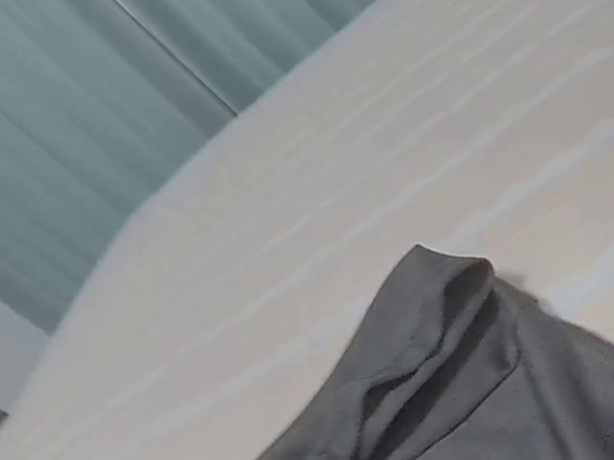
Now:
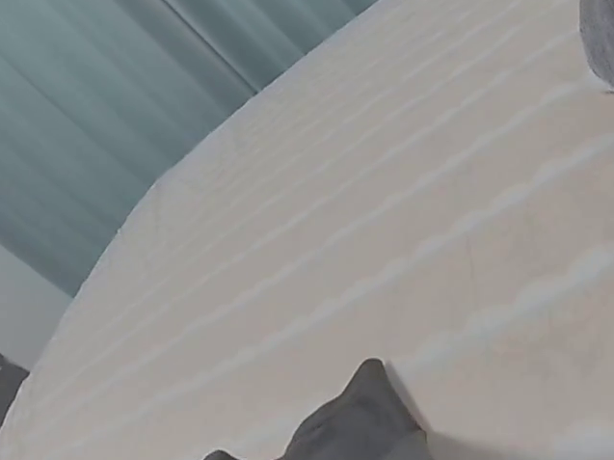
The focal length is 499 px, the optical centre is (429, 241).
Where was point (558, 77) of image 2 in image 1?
[588, 45]
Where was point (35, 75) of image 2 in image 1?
[9, 107]
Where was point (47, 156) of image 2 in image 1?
[24, 191]
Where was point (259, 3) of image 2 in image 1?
[238, 24]
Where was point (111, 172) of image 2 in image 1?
[90, 205]
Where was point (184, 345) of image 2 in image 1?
[181, 367]
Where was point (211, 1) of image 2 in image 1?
[189, 24]
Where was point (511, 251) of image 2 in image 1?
[576, 216]
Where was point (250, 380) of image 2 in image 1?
[264, 397]
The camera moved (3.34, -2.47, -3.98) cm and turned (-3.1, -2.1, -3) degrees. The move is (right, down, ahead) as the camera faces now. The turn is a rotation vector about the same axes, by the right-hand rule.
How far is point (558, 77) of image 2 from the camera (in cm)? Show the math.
Match in image 1: (588, 45)
Lens distortion: too large to triangulate
Estimated depth: about 34.3 cm
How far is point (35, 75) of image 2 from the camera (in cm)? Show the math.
Match in image 1: (9, 107)
Lens distortion: too large to triangulate
Estimated depth: about 152.6 cm
